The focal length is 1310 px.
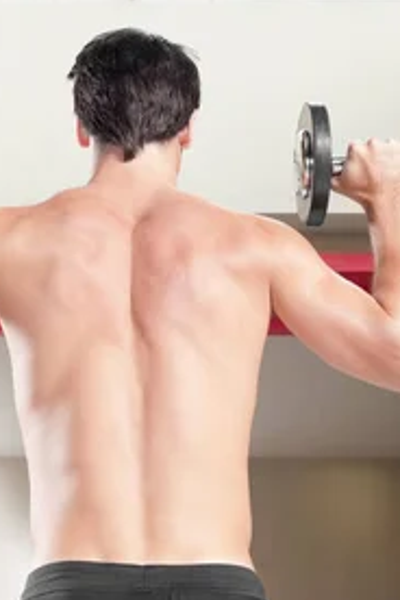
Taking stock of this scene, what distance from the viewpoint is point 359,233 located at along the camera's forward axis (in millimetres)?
9756

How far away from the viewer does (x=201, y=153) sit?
924cm

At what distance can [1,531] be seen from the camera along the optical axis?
16203 millimetres

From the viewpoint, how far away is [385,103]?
9465 mm

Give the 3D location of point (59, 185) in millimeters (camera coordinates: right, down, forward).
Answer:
(-1004, -816, 9313)

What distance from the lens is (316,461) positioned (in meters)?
16.8

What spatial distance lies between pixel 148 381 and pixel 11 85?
26.4 ft

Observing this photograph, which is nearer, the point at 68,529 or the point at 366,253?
the point at 68,529

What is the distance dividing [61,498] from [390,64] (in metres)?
8.33

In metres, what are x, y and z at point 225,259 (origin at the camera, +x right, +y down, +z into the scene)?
(0.03, -0.05, 1.78)

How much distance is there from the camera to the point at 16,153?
9.21 meters

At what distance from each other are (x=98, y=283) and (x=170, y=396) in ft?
0.61

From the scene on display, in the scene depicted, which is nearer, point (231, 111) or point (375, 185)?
point (375, 185)

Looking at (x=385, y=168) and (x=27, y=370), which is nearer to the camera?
(x=27, y=370)

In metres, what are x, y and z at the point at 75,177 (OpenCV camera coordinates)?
(-0.89, -0.87, 9.28)

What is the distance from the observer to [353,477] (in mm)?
16657

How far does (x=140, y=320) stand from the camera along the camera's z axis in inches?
67.2

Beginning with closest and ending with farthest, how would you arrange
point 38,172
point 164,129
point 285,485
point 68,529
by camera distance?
point 68,529
point 164,129
point 38,172
point 285,485

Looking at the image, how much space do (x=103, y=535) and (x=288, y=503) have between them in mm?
15137

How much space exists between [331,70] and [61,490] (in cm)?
825

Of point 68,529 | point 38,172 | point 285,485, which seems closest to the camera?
point 68,529

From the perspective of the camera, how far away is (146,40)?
192 centimetres

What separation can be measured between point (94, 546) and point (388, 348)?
19.8 inches
